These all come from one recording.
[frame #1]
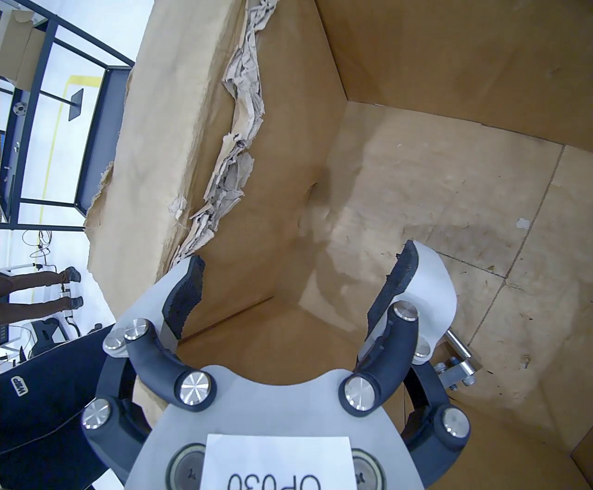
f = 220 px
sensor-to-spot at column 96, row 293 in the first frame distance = 169 centimeters
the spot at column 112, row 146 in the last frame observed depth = 101 centimeters
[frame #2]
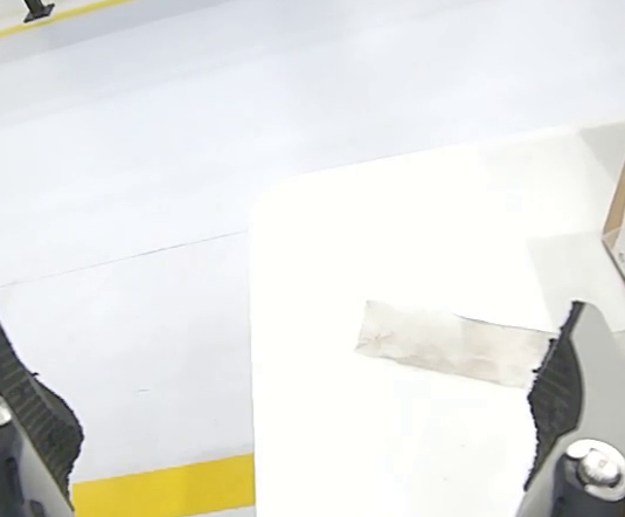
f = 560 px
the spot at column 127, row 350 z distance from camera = 122 centimeters
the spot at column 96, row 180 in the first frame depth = 106 centimeters
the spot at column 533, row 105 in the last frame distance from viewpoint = 156 centimeters
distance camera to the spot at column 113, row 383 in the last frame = 116 centimeters
